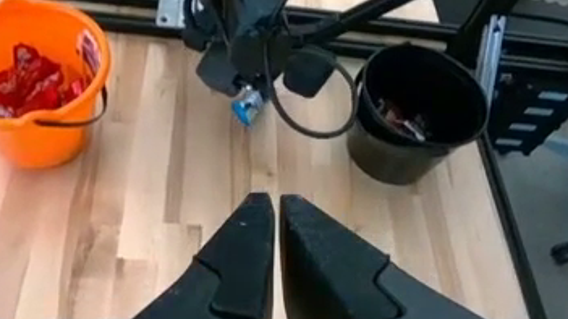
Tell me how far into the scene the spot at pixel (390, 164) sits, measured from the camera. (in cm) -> 62
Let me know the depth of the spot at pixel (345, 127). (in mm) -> 645
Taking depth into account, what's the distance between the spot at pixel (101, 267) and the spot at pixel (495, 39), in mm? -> 581
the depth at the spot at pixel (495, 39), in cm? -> 73
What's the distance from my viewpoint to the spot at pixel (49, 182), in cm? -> 56
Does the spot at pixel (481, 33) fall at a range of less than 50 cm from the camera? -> nope
